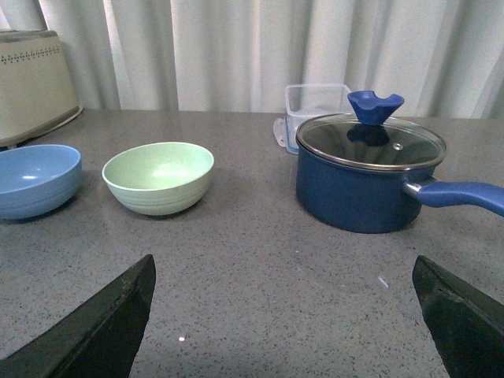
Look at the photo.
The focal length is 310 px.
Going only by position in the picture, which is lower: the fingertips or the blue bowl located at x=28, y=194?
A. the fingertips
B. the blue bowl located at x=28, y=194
A
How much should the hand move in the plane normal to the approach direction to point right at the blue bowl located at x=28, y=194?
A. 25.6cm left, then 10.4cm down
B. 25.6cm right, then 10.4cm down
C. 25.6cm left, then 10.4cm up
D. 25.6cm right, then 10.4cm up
A
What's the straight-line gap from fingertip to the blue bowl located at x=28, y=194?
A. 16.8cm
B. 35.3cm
B
